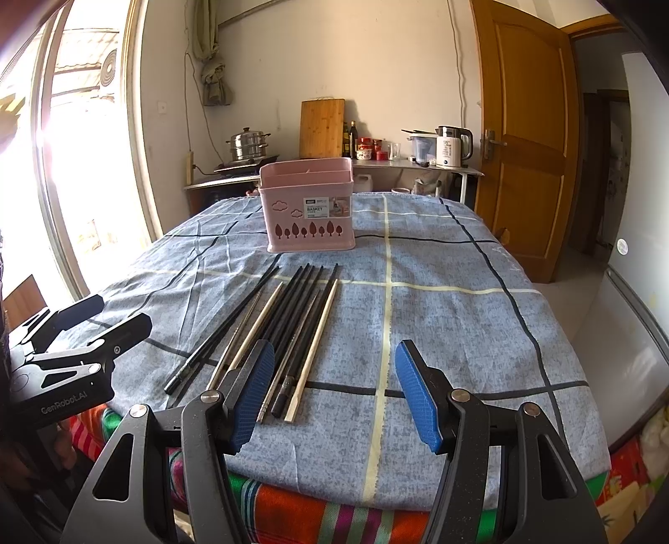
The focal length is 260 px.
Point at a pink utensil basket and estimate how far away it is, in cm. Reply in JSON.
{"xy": [305, 197], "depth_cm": 37.3}
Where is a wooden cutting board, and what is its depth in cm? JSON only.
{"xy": [321, 123], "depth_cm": 151.2}
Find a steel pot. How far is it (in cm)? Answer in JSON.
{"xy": [249, 144], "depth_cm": 141.7}
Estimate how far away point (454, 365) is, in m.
0.20
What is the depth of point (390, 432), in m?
0.16
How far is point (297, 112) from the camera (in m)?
1.54
